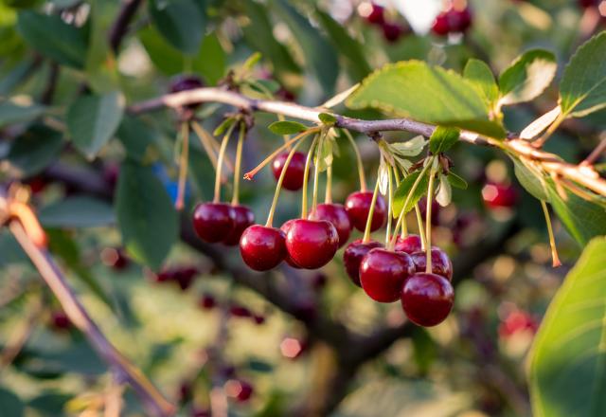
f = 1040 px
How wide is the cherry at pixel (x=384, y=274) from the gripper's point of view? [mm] About 18 mm.
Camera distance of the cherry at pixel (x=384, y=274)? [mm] Looks like 352 mm.
